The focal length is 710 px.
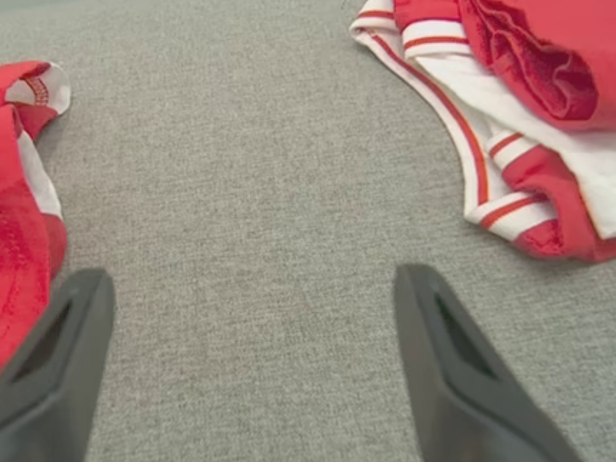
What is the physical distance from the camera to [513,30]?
0.902ft

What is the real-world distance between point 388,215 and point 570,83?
0.239 feet

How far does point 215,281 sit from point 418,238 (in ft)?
0.224

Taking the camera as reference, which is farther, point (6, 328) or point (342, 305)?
point (342, 305)

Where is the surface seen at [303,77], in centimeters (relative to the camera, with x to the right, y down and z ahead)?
(-0.2, -6.9, 32.0)

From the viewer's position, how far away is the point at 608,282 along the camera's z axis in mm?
223

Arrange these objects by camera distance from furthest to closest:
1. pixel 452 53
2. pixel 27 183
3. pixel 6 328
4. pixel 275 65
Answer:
1. pixel 275 65
2. pixel 452 53
3. pixel 27 183
4. pixel 6 328

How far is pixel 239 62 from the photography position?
0.338 meters

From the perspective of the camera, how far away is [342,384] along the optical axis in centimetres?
20.1

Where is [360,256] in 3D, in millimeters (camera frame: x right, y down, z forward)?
(17, 9, 234)

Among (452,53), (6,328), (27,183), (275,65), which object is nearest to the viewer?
(6,328)

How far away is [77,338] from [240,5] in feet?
1.128

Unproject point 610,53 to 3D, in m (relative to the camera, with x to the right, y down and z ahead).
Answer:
(0.093, -0.055, 0.229)

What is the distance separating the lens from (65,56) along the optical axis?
1.188 ft

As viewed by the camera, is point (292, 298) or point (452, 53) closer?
point (292, 298)

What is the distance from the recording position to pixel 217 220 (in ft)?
0.819

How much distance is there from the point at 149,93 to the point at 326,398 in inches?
7.10

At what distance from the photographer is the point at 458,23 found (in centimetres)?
30.6

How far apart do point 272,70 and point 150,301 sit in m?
0.147

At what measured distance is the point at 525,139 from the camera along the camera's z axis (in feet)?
0.813

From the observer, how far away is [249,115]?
0.981 feet

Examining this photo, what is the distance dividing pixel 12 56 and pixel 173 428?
26.3cm

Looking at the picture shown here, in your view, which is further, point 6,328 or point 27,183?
point 27,183
